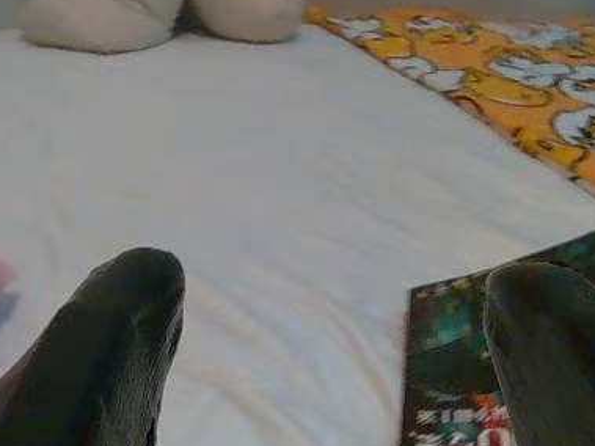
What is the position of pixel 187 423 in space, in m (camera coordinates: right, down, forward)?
(-0.064, 0.116, 0.369)

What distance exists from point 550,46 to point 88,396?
1.375 meters

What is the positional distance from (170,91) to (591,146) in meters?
0.540

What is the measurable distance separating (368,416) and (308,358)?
5.9 cm

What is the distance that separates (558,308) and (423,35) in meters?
1.244

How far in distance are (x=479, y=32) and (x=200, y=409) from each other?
45.60 inches

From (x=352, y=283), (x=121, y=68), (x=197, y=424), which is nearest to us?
(x=197, y=424)

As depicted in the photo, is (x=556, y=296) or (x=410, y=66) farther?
(x=410, y=66)

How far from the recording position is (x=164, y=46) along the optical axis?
3.526ft

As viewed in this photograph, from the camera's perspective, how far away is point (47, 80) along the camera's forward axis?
0.870 meters

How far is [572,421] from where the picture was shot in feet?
0.248

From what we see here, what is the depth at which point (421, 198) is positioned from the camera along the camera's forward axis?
2.168 ft

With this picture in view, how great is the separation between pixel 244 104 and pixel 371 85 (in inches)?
8.97

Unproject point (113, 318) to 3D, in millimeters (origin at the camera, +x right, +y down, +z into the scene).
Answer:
(-23, 12, 78)

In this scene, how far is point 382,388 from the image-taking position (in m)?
0.412

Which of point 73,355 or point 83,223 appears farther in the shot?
point 83,223

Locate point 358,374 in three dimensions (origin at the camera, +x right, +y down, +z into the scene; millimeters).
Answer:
(40, 99, 422)

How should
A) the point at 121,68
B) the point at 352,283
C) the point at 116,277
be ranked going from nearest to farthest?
the point at 116,277
the point at 352,283
the point at 121,68

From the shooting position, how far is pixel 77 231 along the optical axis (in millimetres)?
550

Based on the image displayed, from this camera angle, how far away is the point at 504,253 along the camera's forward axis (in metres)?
0.577

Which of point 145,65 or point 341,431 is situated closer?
point 341,431

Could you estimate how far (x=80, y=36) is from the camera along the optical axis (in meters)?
0.991

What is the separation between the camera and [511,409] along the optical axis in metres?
0.098
